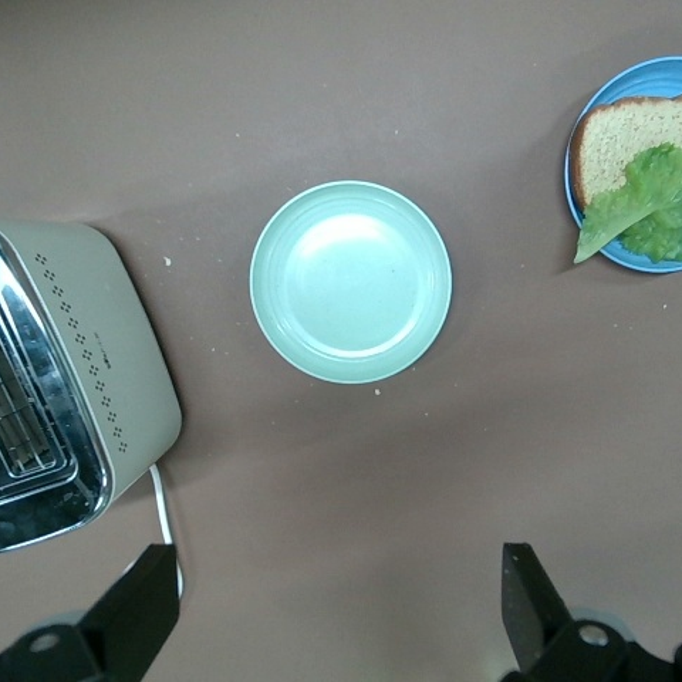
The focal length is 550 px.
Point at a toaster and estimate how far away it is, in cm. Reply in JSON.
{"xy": [33, 318], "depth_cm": 38.9}
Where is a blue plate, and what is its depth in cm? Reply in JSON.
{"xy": [351, 269], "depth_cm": 55.7}
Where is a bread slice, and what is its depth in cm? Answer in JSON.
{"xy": [617, 131], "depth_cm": 50.5}
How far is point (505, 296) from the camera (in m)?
0.57
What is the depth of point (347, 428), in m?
0.59
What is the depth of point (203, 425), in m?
0.59
